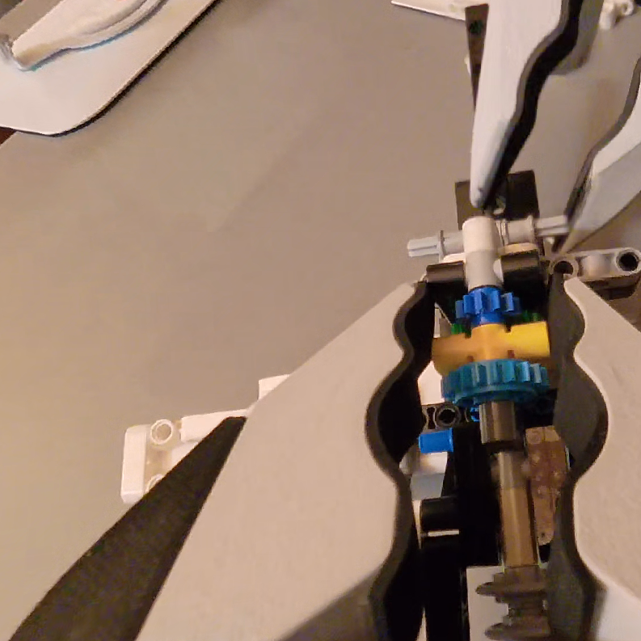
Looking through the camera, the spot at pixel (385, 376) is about 10.2 centimeters away.
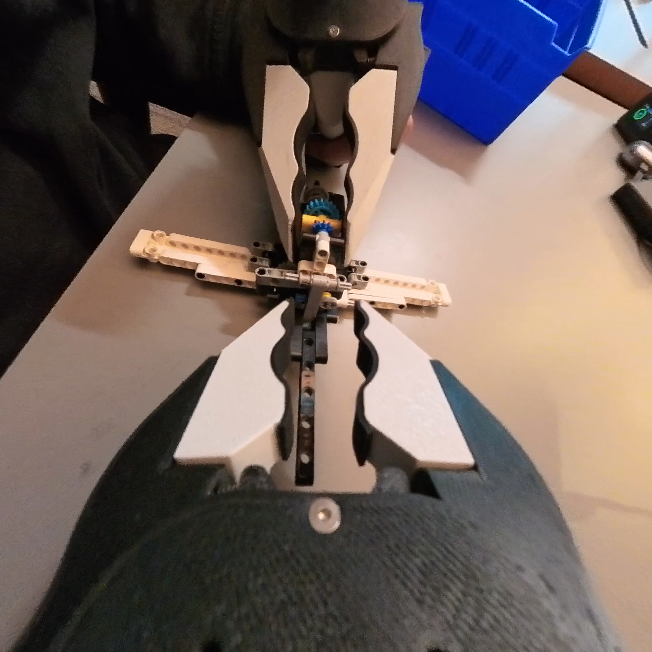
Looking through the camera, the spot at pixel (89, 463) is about 14.5 centimeters away.
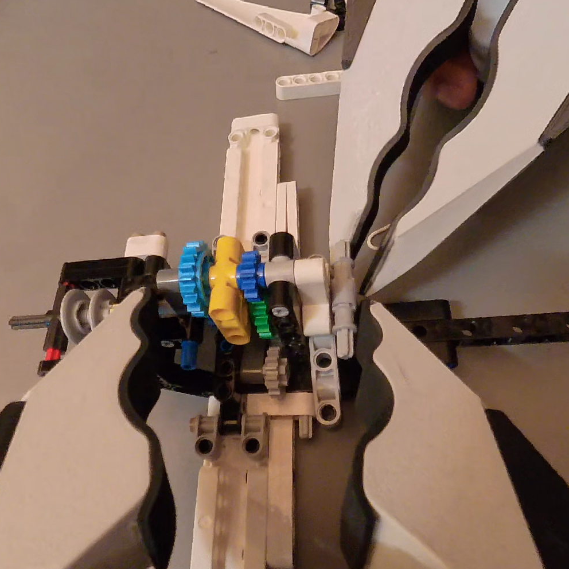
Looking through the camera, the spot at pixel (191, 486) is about 15.2 centimeters away.
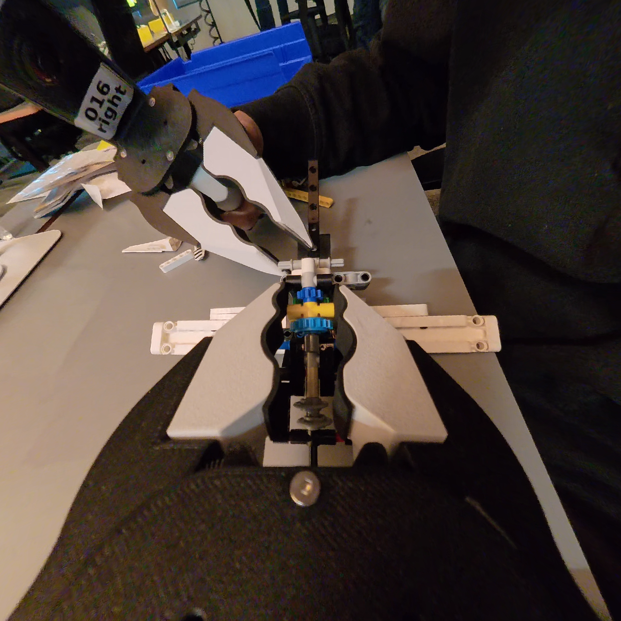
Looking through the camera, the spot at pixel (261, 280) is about 25.5 centimeters away.
